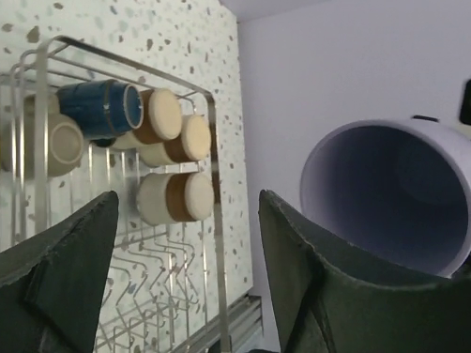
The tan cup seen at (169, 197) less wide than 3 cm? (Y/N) N.
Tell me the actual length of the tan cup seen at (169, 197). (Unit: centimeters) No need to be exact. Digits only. 11
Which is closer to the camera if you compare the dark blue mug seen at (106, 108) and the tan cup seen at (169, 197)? dark blue mug
